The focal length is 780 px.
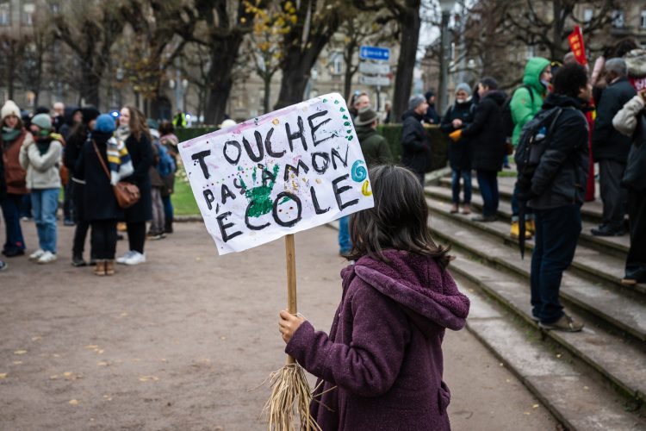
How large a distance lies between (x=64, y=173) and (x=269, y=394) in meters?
9.16

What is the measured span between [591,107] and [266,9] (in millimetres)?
21661

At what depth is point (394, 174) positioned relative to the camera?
273cm

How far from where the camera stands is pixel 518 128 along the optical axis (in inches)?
386

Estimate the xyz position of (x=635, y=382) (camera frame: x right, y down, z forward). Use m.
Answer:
(1.97, 1.05, 4.93)

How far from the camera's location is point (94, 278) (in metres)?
9.20

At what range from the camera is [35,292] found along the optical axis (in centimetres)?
847

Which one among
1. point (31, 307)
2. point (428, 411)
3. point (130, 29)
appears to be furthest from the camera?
point (130, 29)

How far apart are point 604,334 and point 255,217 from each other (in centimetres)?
395

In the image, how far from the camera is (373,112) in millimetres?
9562

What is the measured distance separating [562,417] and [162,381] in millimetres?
2752

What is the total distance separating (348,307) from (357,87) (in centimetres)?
7799

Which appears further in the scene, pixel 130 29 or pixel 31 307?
pixel 130 29

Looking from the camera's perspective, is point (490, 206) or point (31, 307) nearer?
point (31, 307)

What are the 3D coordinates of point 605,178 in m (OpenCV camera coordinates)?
(3.05, -0.40, 8.42)

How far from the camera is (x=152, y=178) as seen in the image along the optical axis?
12.0m

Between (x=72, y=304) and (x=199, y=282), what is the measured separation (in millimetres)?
1629

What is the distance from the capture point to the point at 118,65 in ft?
133

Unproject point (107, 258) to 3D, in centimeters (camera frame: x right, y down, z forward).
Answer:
(-259, 51, 937)

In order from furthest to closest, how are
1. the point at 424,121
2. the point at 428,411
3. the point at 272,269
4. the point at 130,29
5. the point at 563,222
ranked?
the point at 130,29 > the point at 424,121 > the point at 272,269 > the point at 563,222 > the point at 428,411

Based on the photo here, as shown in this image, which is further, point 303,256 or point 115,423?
point 303,256

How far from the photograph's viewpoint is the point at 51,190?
404 inches

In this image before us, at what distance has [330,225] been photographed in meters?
13.9
